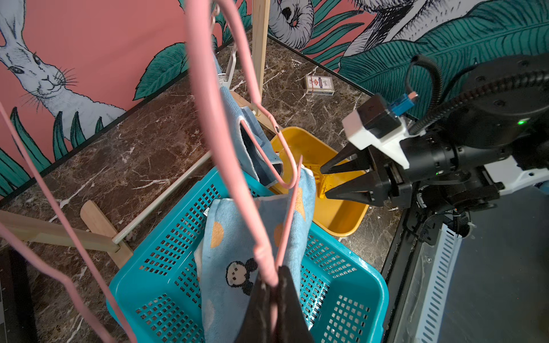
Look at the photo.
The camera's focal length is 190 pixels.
The image puts the surface at (365,162) at a depth of 27.4 cm.
From the viewpoint of this photo, the surface at (218,145) is 5.1 cm away.
Taking depth into account, the surface at (396,166) and the surface at (90,73) are 62.8 cm apart.
The surface at (212,227) and the surface at (218,145) are 33.4 cm apart.
Compared with the surface at (90,73), the surface at (378,31) is farther from the lens by 14.1 cm.
The additional distance from the camera to the surface at (314,237), beyond the surface at (396,166), is 8.6 cm.
The depth at the surface at (212,227) is 35.2 cm.
